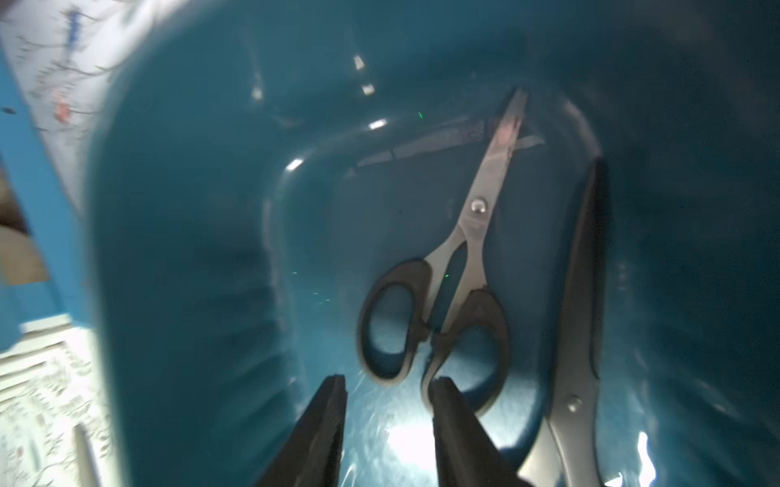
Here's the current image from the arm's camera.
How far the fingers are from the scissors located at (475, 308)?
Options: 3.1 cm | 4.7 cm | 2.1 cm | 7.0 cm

4.7 cm

